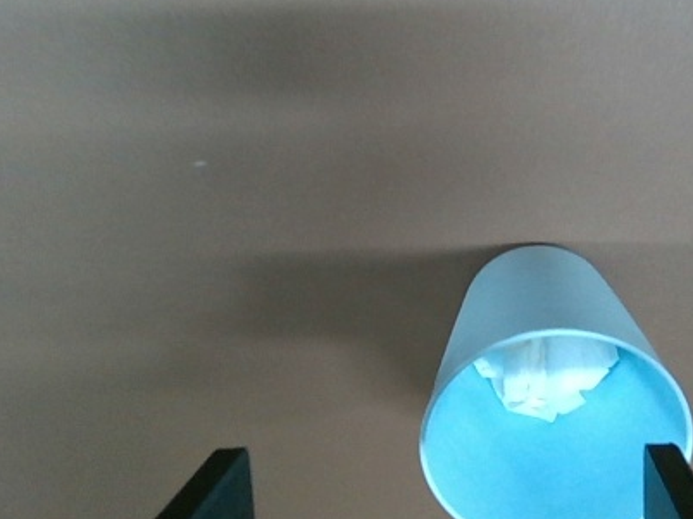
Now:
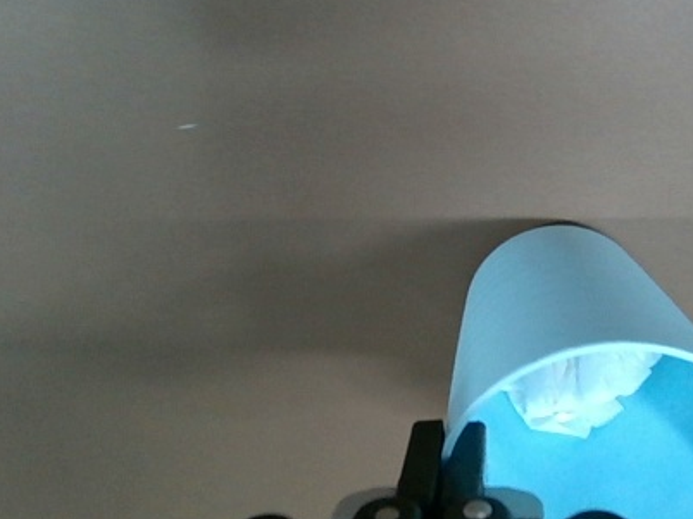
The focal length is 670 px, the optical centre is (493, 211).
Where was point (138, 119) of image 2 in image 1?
[157, 159]
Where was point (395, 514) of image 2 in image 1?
on the gripper
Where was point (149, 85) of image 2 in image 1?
[166, 131]
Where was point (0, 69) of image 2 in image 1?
[46, 121]
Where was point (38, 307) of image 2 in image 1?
[68, 322]
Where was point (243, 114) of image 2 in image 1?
[243, 153]
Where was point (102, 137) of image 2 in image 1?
[127, 174]
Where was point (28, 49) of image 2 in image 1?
[69, 104]
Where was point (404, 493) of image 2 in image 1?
on the gripper
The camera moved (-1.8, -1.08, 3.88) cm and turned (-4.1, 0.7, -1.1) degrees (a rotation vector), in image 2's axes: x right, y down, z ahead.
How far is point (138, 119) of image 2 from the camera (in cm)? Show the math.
Same point in image 1: (157, 159)
Lens distortion: small
Without the rotation = (157, 159) rotated by (4.1, -0.7, 1.1) degrees = (145, 103)
Shift in y = 103 - 119 = -16 px
Pixels from centre = 103 - 211 = -108 px
Depth = (focal length * move down - pixels from centre * move ahead) / shift = (670 * (-1.08) - (-108) * 3.88) / (-16) = (-723.6 - (-419.04)) / (-16) = -304.56 / (-16) = 19.0 cm
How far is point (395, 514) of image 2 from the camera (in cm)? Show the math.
Same point in image 1: it moves with the camera, so can't triangulate
Depth: about 11.5 cm
